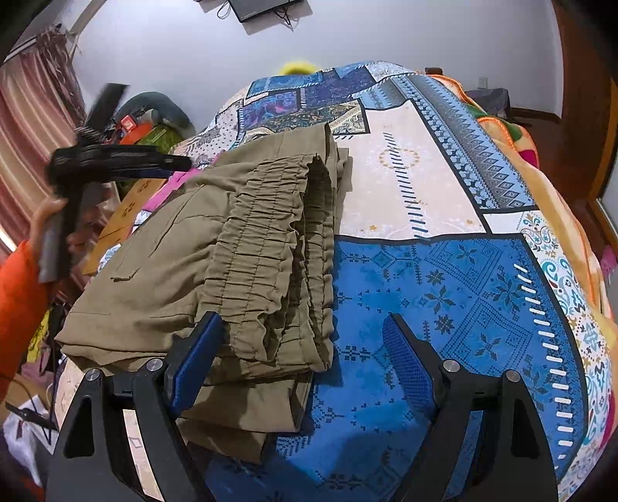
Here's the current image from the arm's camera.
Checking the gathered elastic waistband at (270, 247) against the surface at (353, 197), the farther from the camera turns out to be the surface at (353, 197).
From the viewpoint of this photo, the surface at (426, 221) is 8 inches away.
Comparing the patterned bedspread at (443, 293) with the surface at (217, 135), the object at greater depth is the surface at (217, 135).
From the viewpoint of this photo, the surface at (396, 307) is 6 inches away.
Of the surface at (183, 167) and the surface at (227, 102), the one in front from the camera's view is the surface at (183, 167).
